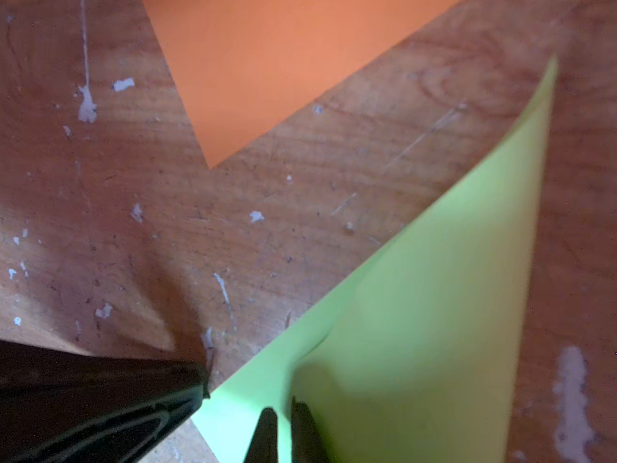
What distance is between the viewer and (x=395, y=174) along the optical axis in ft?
0.283

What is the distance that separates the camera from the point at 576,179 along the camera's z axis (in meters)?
0.075

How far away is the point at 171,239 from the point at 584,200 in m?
0.117

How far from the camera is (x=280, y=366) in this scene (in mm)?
100

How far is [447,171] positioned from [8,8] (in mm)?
187

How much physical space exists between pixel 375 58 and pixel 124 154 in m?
0.093

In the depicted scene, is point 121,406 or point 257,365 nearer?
point 121,406

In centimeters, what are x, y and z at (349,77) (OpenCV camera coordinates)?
(1.1, -3.8, 8.8)

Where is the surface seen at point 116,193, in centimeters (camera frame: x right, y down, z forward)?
(-7.5, -1.4, 11.9)

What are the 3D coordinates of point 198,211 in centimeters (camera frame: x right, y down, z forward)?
(-3.8, -0.6, 10.7)

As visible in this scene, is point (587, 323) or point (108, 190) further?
point (108, 190)

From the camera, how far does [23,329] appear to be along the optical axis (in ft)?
0.485

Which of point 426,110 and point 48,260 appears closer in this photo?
point 426,110

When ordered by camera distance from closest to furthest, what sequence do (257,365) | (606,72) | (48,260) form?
1. (606,72)
2. (257,365)
3. (48,260)

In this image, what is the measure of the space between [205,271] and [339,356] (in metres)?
0.052

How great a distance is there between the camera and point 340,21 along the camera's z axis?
87 millimetres

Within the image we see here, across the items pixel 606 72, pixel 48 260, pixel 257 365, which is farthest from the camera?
pixel 48 260

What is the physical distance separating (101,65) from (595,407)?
178 mm

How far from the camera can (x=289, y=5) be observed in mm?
91

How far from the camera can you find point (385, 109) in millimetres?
86

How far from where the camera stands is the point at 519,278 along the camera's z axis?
78 millimetres

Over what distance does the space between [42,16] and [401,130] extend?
0.150m

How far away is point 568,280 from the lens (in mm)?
77
